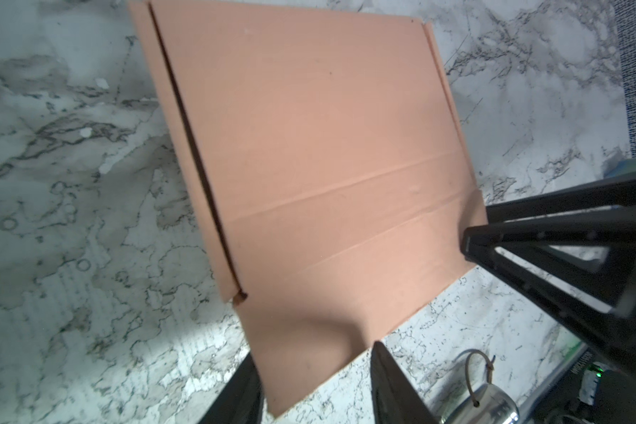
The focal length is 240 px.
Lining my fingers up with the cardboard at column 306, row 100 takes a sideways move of 0.3 centimetres to the left.
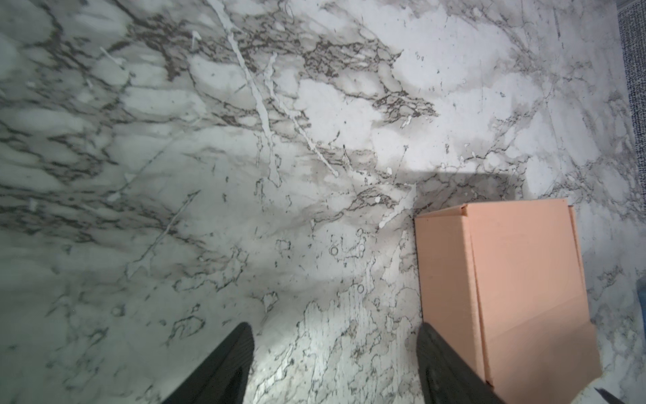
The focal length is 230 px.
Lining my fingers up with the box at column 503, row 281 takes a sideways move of 10.4 centimetres to the right.
